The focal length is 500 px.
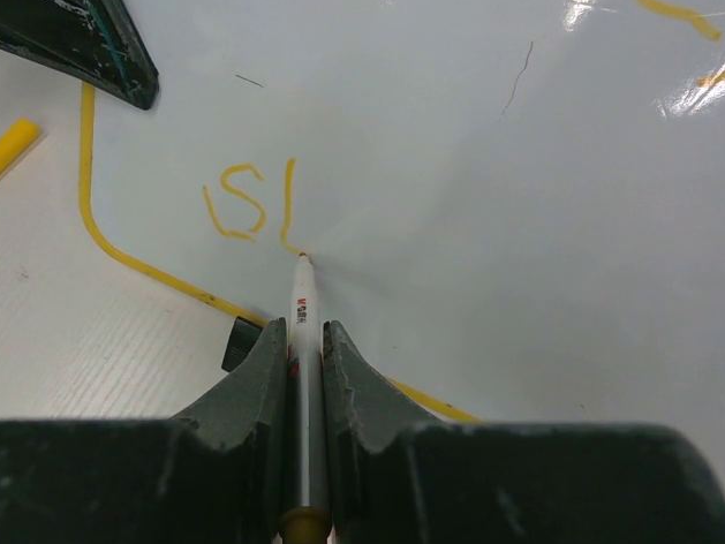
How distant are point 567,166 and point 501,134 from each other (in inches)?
0.95

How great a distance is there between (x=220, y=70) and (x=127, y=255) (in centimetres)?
10.8

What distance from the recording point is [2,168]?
0.254 m

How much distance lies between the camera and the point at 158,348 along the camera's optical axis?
24.0 centimetres

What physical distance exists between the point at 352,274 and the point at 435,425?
17.8cm

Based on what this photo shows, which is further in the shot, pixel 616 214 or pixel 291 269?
pixel 291 269

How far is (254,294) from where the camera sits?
0.230 meters

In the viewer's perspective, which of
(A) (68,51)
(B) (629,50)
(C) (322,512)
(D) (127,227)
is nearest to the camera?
(C) (322,512)

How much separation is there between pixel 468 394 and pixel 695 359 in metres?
0.084

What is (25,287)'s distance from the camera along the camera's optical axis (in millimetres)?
237

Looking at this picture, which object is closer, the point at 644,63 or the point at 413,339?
the point at 644,63

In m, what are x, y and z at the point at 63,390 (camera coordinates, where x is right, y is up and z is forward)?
(-0.144, -0.057, 0.225)

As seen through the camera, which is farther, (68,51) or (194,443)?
(68,51)

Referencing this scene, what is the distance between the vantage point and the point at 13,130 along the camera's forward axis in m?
0.258

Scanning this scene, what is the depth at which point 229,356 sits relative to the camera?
0.229 m

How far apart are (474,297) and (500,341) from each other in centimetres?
2.3

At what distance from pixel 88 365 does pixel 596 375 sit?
0.228 meters

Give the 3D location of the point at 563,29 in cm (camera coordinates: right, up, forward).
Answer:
(6.0, 7.3, 15.6)

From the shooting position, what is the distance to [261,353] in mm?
112

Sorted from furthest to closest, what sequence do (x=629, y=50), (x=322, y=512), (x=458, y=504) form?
(x=629, y=50) → (x=322, y=512) → (x=458, y=504)

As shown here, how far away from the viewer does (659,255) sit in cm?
18.0

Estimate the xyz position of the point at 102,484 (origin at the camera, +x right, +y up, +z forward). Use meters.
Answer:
(-0.017, -0.014, 0.030)

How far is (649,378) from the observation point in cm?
20.1
